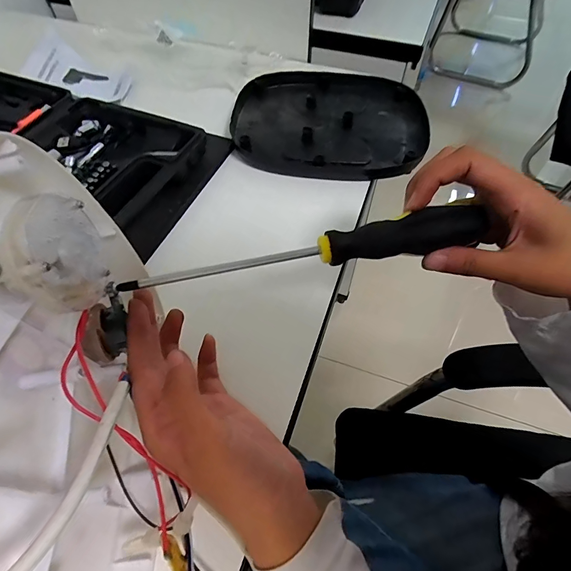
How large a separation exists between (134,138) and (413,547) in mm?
508

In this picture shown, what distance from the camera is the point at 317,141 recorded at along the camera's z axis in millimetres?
429

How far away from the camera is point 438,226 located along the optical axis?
22.4cm

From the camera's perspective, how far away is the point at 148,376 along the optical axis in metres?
0.210

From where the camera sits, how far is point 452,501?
0.395 metres

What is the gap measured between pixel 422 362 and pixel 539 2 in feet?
6.890

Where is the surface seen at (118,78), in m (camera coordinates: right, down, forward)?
(-0.226, -0.280, 0.501)

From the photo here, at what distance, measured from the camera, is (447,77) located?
207.9cm

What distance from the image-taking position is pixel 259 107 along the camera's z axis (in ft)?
1.539

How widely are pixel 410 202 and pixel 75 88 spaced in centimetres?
45.6

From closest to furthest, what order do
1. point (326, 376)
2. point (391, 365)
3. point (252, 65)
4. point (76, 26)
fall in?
1. point (252, 65)
2. point (76, 26)
3. point (391, 365)
4. point (326, 376)

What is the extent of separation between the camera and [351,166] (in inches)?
15.83

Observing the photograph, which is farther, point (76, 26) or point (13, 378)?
point (76, 26)

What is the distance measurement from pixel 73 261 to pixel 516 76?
8.147 ft

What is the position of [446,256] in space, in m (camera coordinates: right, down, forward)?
(0.097, -0.018, 0.223)

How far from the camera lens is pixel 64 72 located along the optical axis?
47.1cm

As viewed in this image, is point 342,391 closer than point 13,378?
No

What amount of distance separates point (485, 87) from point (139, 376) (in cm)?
245.5

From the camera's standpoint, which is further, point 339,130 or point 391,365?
point 391,365

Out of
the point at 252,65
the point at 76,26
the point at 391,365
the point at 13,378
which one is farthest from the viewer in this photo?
the point at 391,365

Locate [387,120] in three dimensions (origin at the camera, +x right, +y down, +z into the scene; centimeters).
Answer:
(12.6, -20.4, 45.6)

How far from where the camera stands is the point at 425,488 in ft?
1.394

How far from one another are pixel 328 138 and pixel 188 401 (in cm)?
34.9
